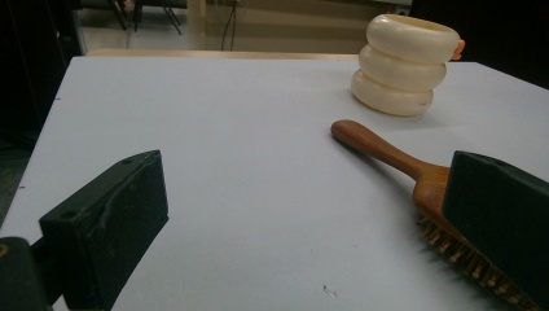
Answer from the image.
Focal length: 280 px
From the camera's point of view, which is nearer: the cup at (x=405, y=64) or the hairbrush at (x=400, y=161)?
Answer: hairbrush
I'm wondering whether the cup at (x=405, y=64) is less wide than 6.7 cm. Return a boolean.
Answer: false
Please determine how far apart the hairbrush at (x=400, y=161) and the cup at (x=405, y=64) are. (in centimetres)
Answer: 14.2
